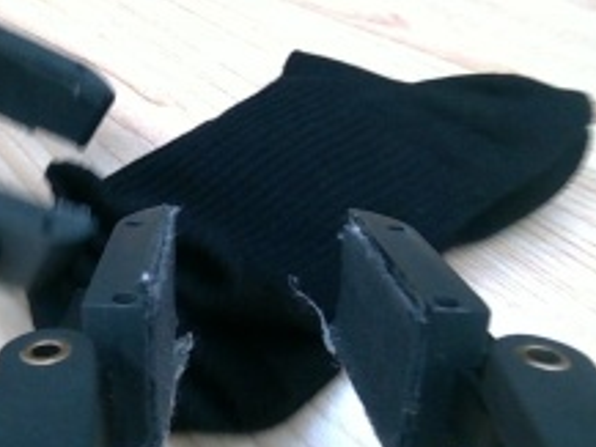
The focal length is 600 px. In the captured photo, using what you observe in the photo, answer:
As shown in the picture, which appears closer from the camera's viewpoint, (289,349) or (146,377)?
(146,377)

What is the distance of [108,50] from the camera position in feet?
0.76

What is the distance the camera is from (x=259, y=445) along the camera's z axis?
14.3 cm

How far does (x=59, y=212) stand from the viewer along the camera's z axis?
119mm

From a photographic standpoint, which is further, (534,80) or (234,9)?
(234,9)

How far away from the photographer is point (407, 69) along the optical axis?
0.751 ft

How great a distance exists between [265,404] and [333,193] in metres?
0.06

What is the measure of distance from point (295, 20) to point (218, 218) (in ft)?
0.37

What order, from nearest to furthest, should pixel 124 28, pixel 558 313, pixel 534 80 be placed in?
pixel 558 313
pixel 534 80
pixel 124 28

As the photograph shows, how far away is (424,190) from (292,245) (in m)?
0.04

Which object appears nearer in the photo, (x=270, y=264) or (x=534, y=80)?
(x=270, y=264)

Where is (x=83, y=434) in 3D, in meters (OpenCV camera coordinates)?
(-0.019, 0.019, 0.051)

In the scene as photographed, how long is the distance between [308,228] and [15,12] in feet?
0.58

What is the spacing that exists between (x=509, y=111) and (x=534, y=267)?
0.05 meters

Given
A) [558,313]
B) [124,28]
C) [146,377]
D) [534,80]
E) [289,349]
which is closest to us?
[146,377]

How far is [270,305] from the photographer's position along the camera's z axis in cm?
13.9

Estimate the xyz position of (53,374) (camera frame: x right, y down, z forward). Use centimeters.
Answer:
(-2.5, 1.6, 5.8)

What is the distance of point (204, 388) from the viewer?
14.1 cm

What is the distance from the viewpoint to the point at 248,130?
0.18m

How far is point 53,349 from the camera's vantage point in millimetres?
63

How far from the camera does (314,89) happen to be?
0.19m

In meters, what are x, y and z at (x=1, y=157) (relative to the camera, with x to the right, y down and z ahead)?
(-0.104, -0.023, 0.198)

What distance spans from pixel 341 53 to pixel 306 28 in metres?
0.02
